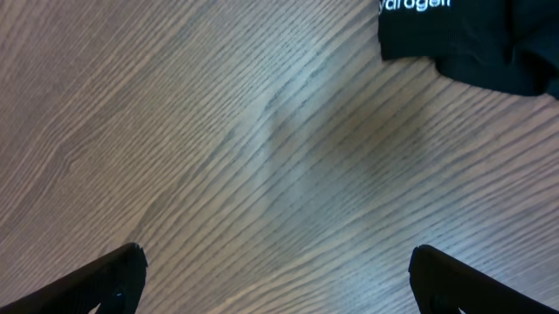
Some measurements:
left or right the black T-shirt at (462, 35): Right.
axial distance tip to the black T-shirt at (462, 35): 12.2 cm.
